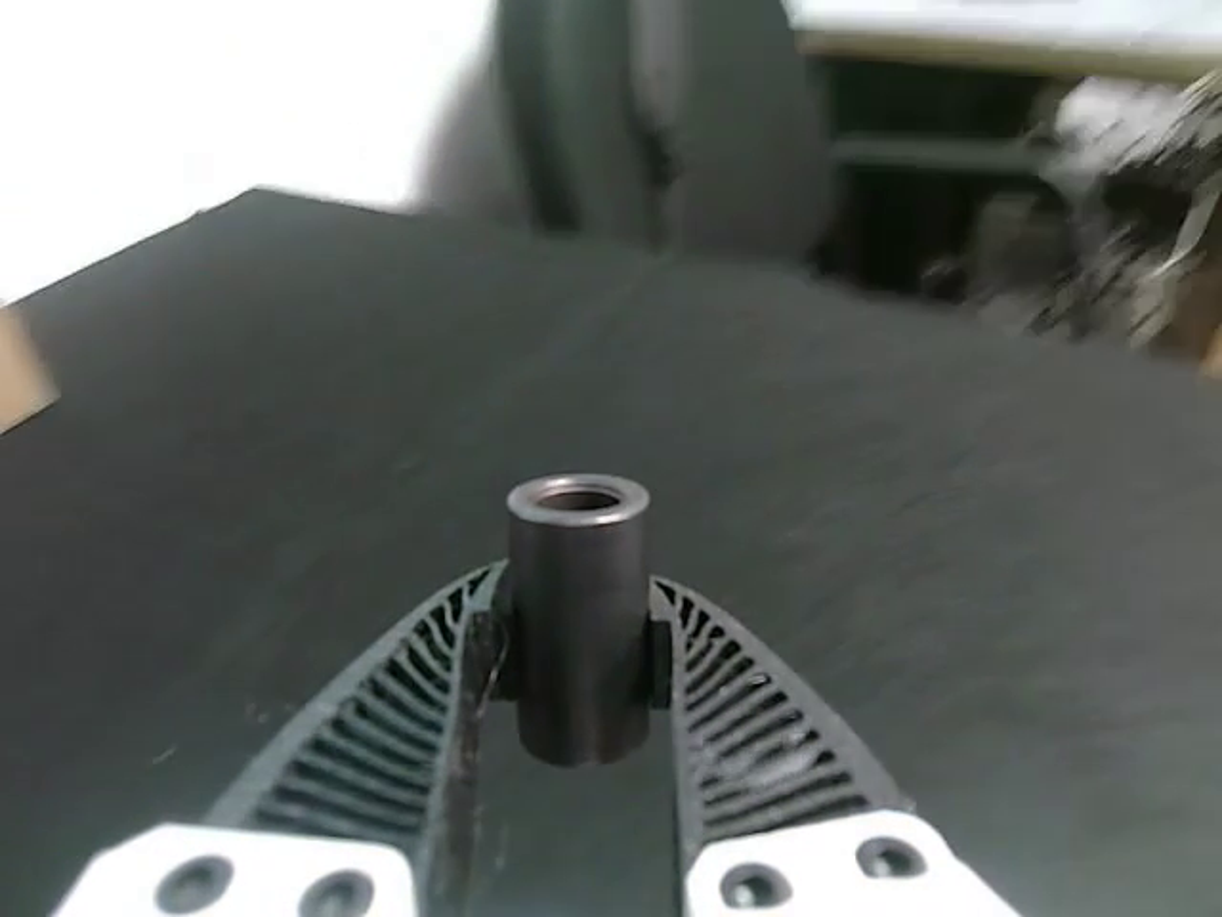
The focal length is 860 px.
Operator: Work out how long the sleeve near (575, 574) is.
(1) 2.6 cm
(2) 6.4 cm
(3) 1.7 cm
(4) 4.1 cm
Robot: (4) 4.1 cm
Operator: Depth comparison between the dark chair near (650, 115) and the sleeve near (575, 574): which is farther?
(1) the sleeve
(2) the dark chair
Robot: (2) the dark chair
Operator: For a two-finger grasp, how wide is the sleeve near (575, 574), in cm?
Robot: 2.0 cm
